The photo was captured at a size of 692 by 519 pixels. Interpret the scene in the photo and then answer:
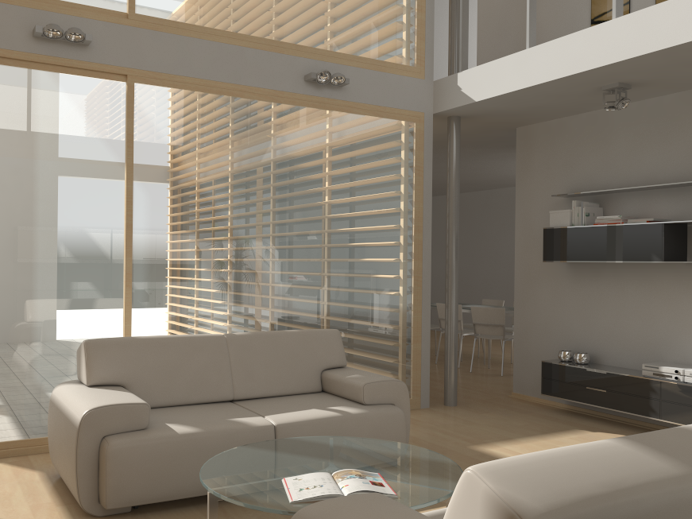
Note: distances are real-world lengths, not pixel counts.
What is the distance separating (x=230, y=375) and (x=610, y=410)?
3.47m

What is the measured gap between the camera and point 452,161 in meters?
6.57

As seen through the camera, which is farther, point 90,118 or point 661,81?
point 661,81

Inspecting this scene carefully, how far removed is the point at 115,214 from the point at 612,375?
408 cm

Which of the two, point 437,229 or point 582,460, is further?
point 437,229

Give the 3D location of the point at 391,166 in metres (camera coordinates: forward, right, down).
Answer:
(6.25, 0.40, -0.82)

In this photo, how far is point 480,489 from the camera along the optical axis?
160cm

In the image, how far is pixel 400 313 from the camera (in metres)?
6.31

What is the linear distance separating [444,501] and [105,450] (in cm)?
170

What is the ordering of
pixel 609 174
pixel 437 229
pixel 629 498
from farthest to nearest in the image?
pixel 437 229
pixel 609 174
pixel 629 498

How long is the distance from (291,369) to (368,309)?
1.55m

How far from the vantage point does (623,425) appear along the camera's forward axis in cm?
586

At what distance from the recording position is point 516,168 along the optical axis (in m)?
7.10

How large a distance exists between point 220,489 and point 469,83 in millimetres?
4318

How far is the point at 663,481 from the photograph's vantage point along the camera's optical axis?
175cm

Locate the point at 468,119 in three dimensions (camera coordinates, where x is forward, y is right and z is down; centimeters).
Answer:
(674, 116, -133)

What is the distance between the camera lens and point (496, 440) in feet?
17.4

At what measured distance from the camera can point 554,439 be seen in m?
5.34

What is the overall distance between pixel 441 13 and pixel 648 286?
5.99 meters

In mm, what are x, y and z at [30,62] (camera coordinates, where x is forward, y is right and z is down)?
(4732, -2126, -1328)

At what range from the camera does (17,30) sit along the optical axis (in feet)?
15.3

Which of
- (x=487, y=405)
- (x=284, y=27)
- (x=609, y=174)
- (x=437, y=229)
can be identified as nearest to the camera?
(x=284, y=27)

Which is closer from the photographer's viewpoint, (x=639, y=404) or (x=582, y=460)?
(x=582, y=460)
